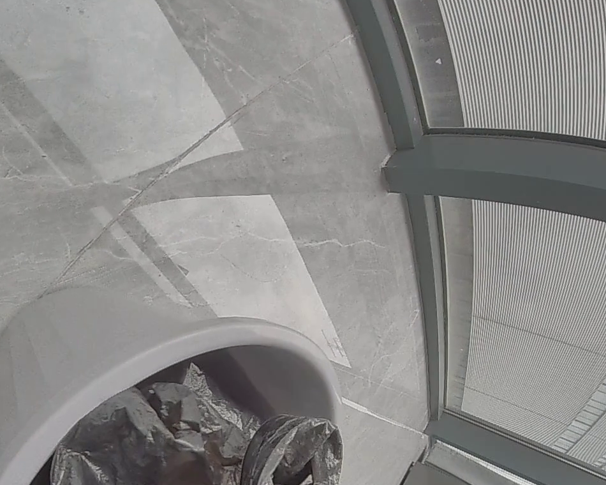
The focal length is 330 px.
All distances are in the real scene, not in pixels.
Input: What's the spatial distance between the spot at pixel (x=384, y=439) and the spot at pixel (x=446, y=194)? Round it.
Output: about 86 cm
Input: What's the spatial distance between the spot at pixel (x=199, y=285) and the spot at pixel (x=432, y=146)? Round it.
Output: about 60 cm
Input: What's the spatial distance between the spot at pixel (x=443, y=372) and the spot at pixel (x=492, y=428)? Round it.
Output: about 57 cm
